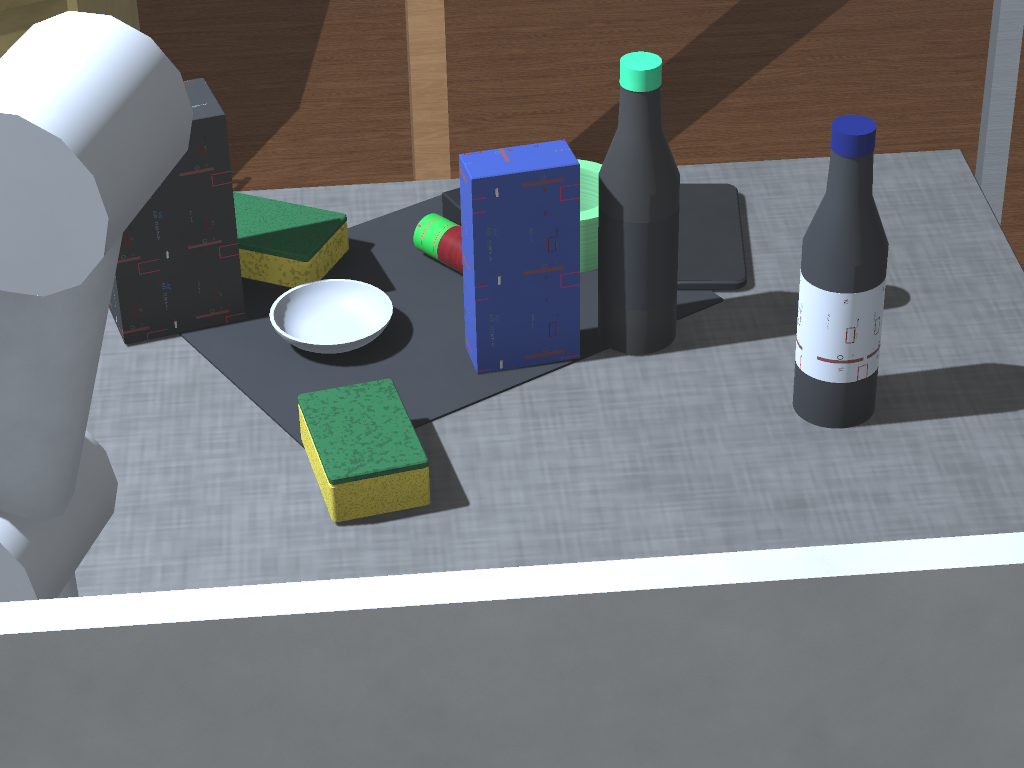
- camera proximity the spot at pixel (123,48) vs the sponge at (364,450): the spot at pixel (123,48)
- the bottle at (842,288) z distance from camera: 5.3 ft
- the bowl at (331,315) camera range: 5.9 ft
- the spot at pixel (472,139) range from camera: 12.6 ft
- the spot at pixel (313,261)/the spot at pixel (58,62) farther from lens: the spot at pixel (313,261)
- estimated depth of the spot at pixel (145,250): 5.7 ft
